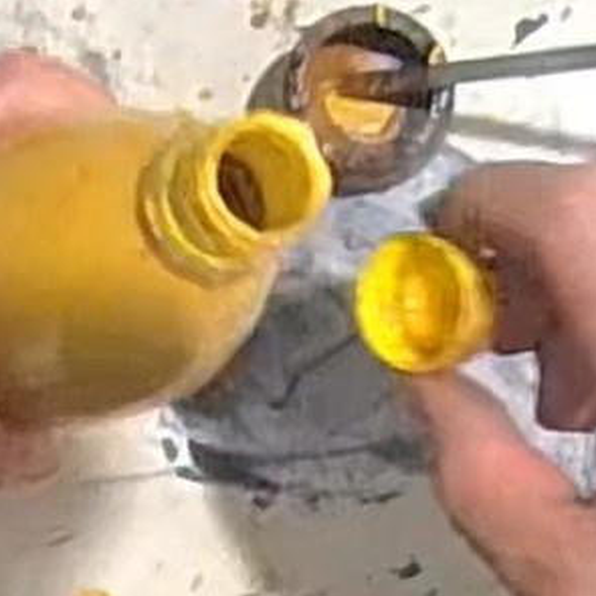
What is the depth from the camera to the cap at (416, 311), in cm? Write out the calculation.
Edge pixels: (422, 231), (422, 374)
Real size across the view ≈ 3.2 cm
Size in the image = 374 − 231 = 143 px
Focal length ≈ 1560 px
Distance from the camera = focal length × real size ÷ size in the image = 1560 × 3.2 ÷ 143 = 34.9 cm
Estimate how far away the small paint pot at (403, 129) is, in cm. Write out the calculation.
Edge pixels: (367, 4), (366, 193)
Real size across the view ≈ 6.4 cm
Size in the image = √((367 − 366)² + (193 − 4)²) = 189 px
Distance from the camera = focal length × real size ÷ size in the image = 1560 × 6.4 ÷ 189 = 52.8 cm
